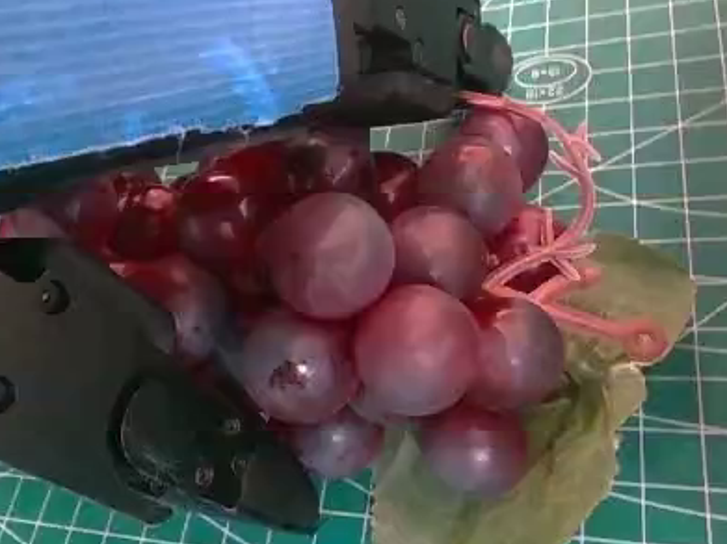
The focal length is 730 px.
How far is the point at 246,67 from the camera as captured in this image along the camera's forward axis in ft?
0.23

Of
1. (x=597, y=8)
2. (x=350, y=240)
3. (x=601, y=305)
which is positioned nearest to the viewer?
(x=350, y=240)

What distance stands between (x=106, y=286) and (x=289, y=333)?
2.4cm

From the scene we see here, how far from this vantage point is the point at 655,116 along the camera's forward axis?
0.529 feet

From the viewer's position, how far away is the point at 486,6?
19.8cm

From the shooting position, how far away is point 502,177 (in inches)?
4.33

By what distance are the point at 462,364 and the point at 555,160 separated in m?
0.07

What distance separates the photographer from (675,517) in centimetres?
11.9

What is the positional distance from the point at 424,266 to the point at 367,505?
55mm

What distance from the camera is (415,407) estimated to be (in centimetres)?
9.9

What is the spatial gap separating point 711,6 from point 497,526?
0.13m

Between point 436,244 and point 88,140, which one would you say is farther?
point 436,244

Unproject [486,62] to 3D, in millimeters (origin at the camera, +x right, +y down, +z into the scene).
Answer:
(21, -36, 126)

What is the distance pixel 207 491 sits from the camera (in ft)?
0.31

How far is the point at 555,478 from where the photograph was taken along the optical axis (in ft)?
0.35

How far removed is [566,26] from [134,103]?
0.488 feet

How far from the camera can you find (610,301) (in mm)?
121

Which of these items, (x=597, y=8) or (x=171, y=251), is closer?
(x=171, y=251)

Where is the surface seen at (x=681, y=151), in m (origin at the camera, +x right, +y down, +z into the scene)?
(0.066, -0.025, 0.154)

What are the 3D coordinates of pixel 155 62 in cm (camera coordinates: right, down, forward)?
(-1.8, -1.9, 6.3)

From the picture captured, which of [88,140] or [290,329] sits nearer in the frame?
[88,140]

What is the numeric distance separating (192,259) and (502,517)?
0.191 feet

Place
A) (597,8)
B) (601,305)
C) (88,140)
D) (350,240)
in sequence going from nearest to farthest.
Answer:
(88,140), (350,240), (601,305), (597,8)
